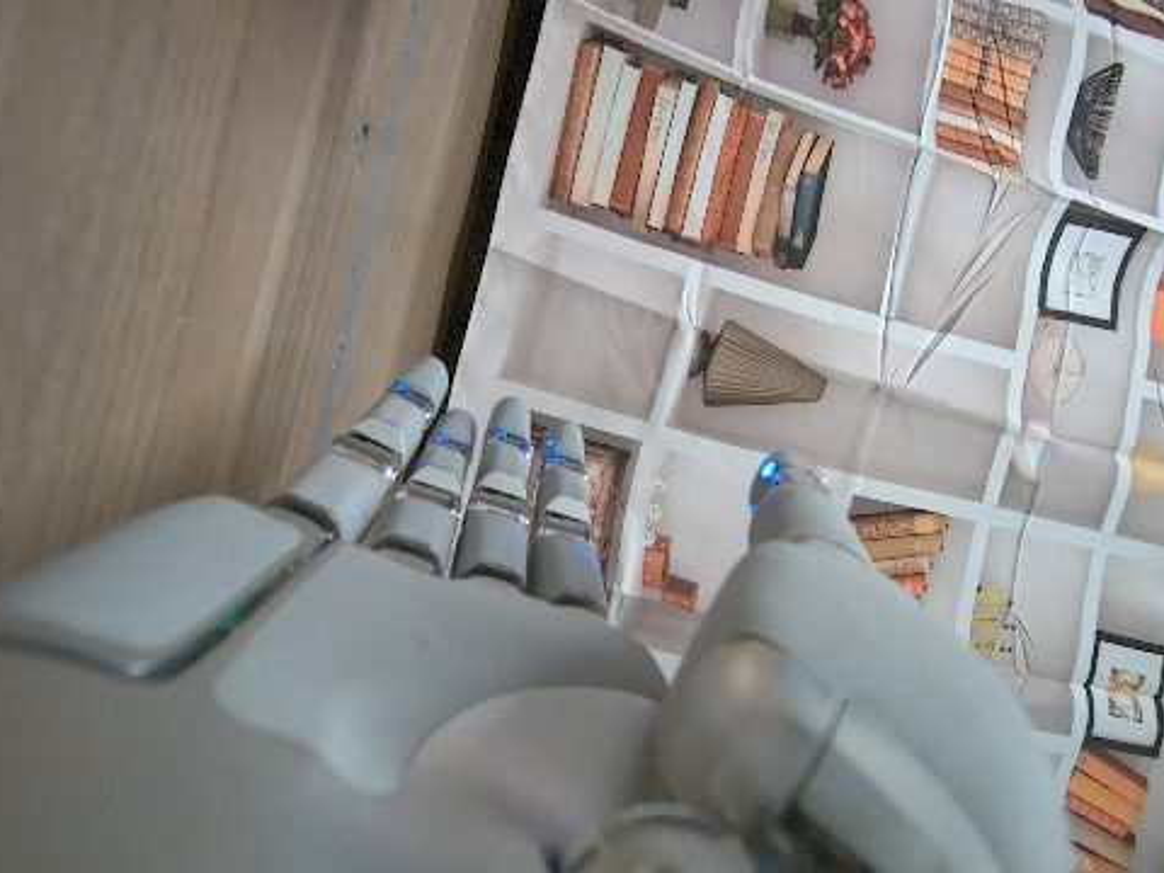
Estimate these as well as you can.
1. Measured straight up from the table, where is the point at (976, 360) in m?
0.519 meters
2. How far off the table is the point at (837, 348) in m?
0.368 meters
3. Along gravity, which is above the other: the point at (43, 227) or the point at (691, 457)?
the point at (691, 457)
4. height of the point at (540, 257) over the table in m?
0.074 meters
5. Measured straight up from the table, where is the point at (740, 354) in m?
0.274 meters
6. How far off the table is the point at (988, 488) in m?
0.564 meters
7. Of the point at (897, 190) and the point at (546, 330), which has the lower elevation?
the point at (546, 330)
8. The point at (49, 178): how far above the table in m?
0.000 meters
